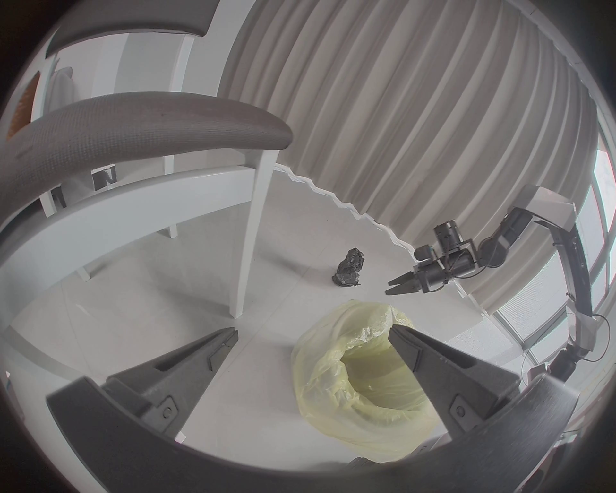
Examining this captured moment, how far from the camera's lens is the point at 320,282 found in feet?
2.022

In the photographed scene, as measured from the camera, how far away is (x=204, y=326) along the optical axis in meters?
0.363

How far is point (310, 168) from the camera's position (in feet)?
4.150

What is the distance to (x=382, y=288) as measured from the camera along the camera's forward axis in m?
0.713

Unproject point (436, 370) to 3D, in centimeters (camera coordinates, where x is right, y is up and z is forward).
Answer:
(5.3, -5.2, 4.8)

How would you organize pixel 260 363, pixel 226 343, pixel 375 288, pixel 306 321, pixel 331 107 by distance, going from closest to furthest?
pixel 226 343
pixel 260 363
pixel 306 321
pixel 375 288
pixel 331 107

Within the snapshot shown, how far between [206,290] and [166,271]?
0.147m

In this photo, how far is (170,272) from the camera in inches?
16.25

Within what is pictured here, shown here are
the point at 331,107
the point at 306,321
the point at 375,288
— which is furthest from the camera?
the point at 331,107

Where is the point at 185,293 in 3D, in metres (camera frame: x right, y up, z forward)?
(-0.348, -0.134, 0.397)

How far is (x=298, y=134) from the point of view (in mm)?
1157

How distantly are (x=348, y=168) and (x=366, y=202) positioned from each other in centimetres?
27.6

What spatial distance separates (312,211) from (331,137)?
597 millimetres

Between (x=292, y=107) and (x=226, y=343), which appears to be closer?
(x=226, y=343)

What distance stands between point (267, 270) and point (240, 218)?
37.6cm

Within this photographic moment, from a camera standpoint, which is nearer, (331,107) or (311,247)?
(311,247)

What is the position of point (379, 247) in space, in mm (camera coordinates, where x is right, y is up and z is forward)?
(433, -6, 962)

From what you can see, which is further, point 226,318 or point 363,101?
point 363,101

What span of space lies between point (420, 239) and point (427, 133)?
0.706 m

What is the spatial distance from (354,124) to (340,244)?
840 millimetres

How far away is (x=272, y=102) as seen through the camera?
3.440 ft

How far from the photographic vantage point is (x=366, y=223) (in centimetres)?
113.3

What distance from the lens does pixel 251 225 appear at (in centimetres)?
22.6
